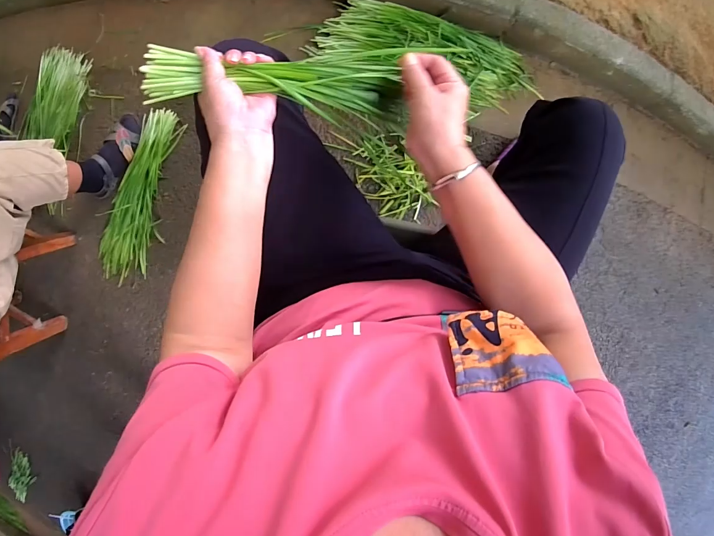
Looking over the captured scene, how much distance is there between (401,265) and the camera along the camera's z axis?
0.40 metres

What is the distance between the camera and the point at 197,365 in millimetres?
265

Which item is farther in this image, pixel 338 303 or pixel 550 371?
pixel 338 303

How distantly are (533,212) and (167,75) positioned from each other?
425 mm

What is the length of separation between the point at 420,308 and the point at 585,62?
80.8cm

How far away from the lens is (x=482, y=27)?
28.29 inches

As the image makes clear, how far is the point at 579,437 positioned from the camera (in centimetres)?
18.3

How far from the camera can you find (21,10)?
65.6 cm

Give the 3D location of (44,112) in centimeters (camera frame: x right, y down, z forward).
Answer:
(-87.5, -44.4, 74.3)

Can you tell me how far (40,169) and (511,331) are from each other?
2.526 feet

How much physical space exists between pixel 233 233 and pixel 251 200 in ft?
0.12

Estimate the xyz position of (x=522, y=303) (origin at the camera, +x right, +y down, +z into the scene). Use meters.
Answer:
(0.146, 0.032, 0.311)

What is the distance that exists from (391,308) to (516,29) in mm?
737

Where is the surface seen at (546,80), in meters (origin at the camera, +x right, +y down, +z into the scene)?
(0.509, -0.457, 0.803)

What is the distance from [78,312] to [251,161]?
3.167 ft

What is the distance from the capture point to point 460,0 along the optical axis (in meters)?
0.64

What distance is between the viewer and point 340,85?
0.35 metres

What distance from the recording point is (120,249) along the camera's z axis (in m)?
0.83

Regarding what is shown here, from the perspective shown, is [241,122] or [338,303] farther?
[338,303]

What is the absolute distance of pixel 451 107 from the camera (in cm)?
31.3

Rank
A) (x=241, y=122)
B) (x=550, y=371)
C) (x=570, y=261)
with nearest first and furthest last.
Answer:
1. (x=550, y=371)
2. (x=241, y=122)
3. (x=570, y=261)

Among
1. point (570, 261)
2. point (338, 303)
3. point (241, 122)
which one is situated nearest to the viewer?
point (241, 122)
